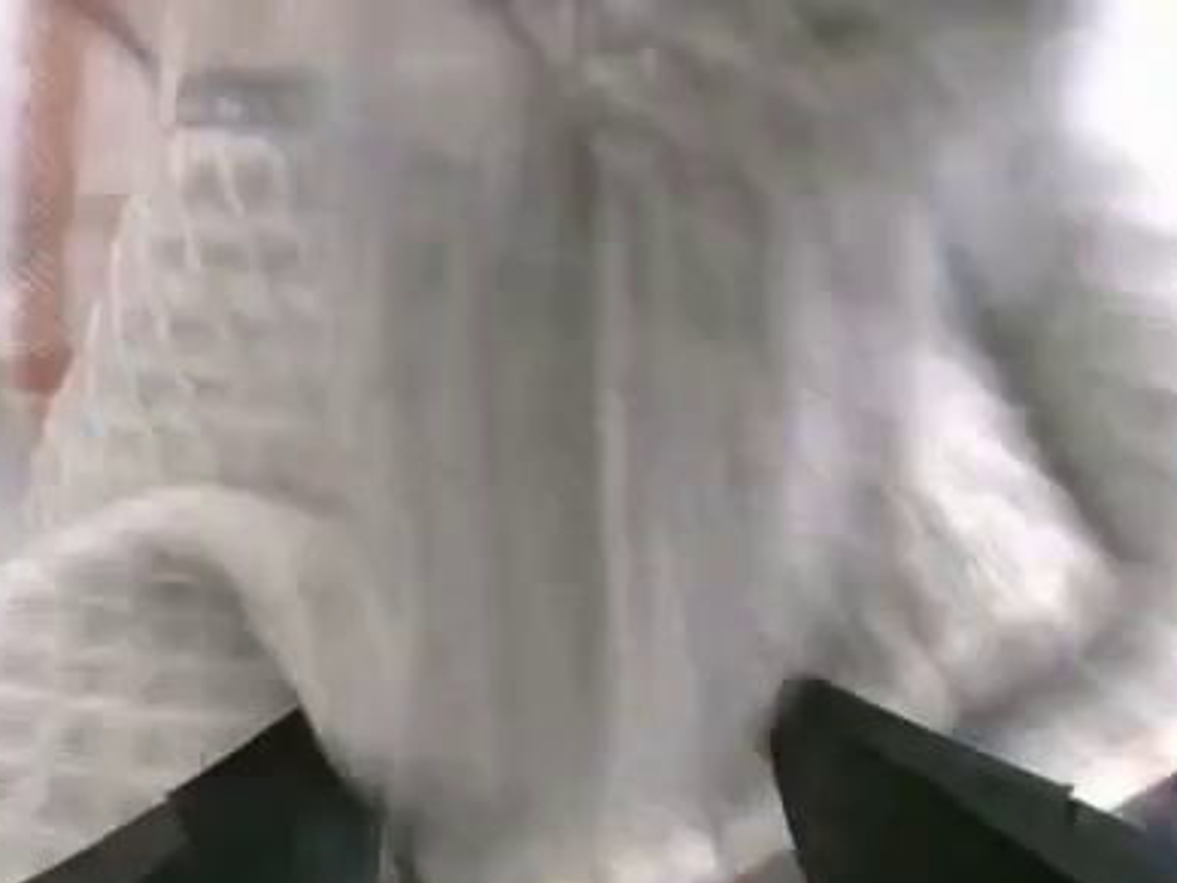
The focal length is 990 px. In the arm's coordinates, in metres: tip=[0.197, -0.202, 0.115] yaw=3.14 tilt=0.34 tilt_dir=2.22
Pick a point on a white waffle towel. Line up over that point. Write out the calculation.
White waffle towel: at (553, 456)
Going straight down, the gripper lands at: (606, 716)
Gap right in the image ≈ -0.003 m
Gap up in the image ≈ 0.025 m
Image right, in the arm's axes = (cos(yaw), sin(yaw)) = (cos(3.14), sin(3.14)) = (-1.000, 0.002)
Image up, in the arm's axes = (-sin(yaw), cos(yaw)) = (-0.002, -1.000)
Move = gap right × image right + gap up × image up = -0.003 × (-1.000, 0.002) + 0.025 × (-0.002, -1.000) = (0.003, -0.025) m
Goal = tip + move = (0.197, -0.202) + (0.003, -0.025) = (0.200, -0.227) m
Length of the move = √(0.003² + (-0.025)²) = 0.025 m
Lined up before the move (within 0.02 m)? 0.025 ≥ 0.02, so no
